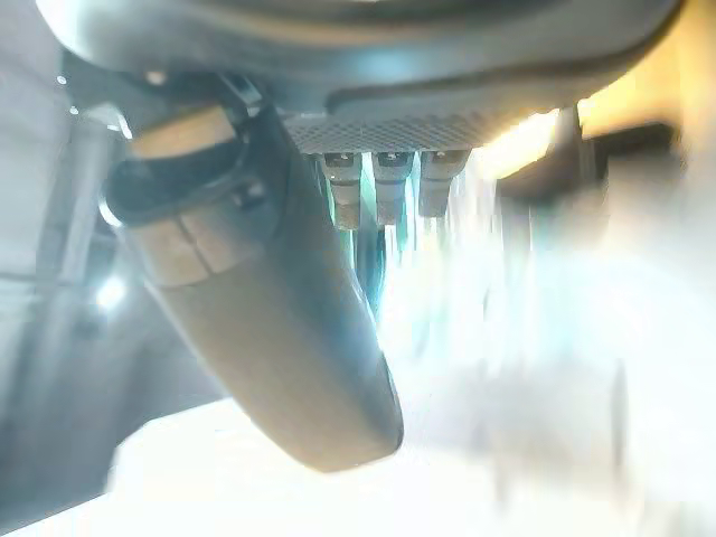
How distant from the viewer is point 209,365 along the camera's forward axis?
0.065m

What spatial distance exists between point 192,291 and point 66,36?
36 millimetres

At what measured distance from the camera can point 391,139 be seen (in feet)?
0.226

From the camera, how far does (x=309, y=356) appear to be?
6.6cm

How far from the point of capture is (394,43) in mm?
42

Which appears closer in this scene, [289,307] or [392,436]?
[289,307]

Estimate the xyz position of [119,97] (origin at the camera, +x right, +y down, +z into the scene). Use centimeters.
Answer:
(-3.2, -2.5, 4.5)

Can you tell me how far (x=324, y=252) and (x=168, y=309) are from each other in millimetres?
28

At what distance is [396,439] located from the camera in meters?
0.098

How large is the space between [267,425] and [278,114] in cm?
6.4

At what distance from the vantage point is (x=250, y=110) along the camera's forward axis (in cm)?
4.7

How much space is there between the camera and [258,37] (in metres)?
0.040

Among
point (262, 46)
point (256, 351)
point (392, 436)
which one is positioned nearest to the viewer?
point (262, 46)

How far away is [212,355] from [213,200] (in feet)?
0.100

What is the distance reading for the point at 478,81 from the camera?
5.0 centimetres

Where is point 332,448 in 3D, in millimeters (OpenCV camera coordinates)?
(-6, 42, 86)

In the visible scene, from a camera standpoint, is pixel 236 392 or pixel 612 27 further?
pixel 236 392

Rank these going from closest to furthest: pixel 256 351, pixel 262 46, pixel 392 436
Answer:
pixel 262 46, pixel 256 351, pixel 392 436

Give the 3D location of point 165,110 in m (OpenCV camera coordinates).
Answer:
(-0.025, -0.023, 0.045)

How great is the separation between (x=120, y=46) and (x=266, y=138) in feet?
0.063

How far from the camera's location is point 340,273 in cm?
6.8

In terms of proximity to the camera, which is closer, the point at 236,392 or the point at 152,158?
the point at 152,158
